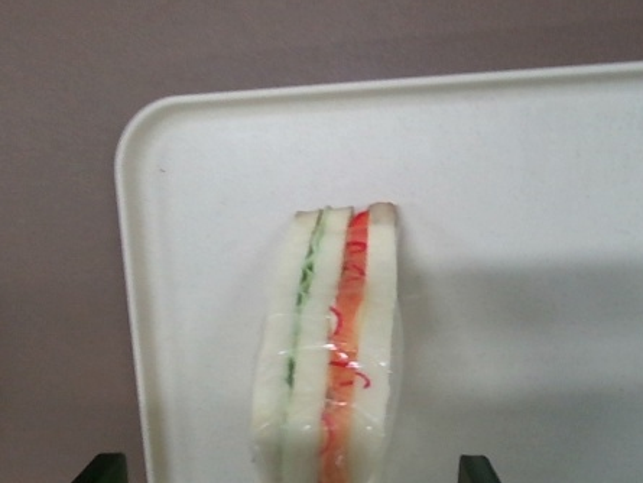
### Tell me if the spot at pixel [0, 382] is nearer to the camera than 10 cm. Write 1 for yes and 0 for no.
0

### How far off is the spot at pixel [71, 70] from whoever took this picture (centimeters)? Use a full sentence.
Along the camera's viewing axis, the spot at pixel [71, 70] is 28.2 cm out.

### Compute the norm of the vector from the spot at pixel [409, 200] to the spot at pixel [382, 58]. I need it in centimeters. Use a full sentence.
The spot at pixel [409, 200] and the spot at pixel [382, 58] sit about 6.3 cm from each other.

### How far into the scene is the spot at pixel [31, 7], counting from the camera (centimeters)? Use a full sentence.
The picture puts the spot at pixel [31, 7] at a depth of 28.3 cm.

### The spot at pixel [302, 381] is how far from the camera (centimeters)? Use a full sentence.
From the viewpoint of this photo, the spot at pixel [302, 381] is 17.4 cm away.

